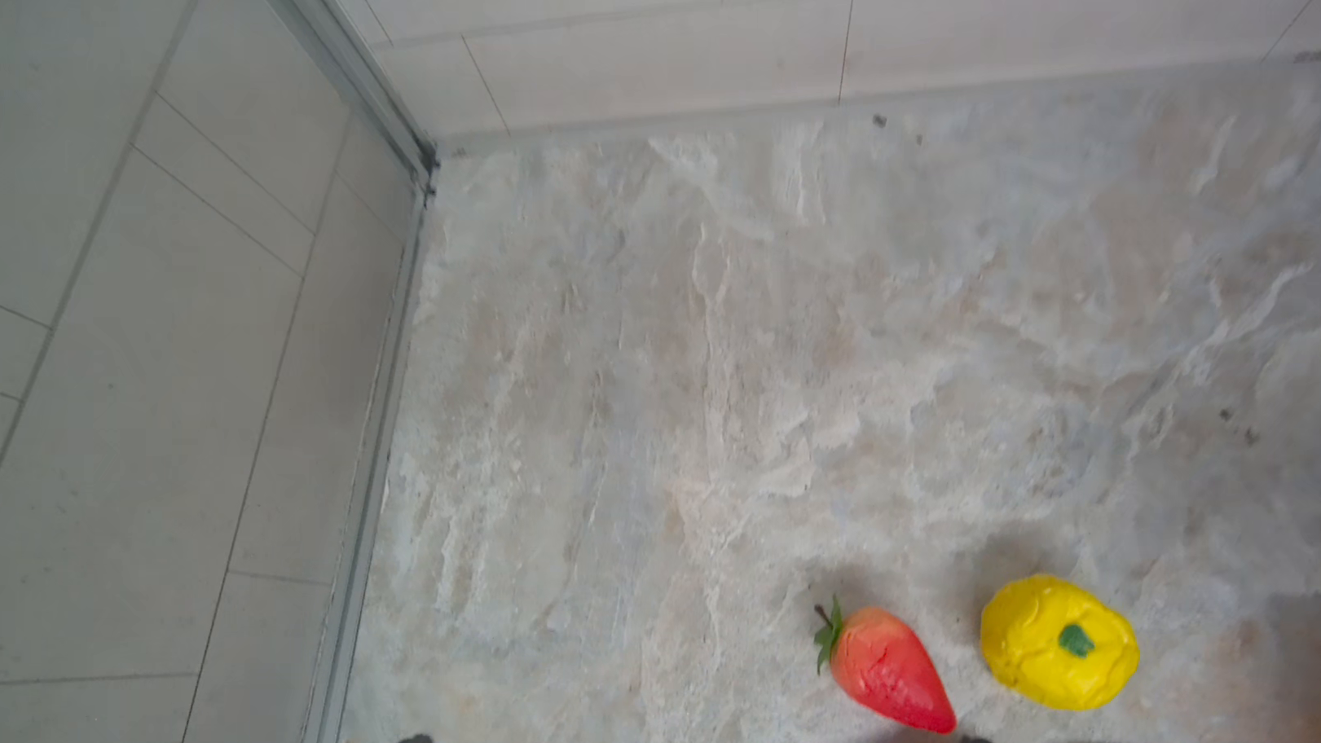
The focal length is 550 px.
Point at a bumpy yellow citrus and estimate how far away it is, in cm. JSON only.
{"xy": [1059, 644], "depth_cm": 27.4}
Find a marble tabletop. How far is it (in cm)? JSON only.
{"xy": [701, 358], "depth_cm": 39.2}
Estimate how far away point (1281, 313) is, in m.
0.350
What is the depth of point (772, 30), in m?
0.418
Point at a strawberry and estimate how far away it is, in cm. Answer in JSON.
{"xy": [888, 668], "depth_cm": 28.3}
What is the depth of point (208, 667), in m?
0.329
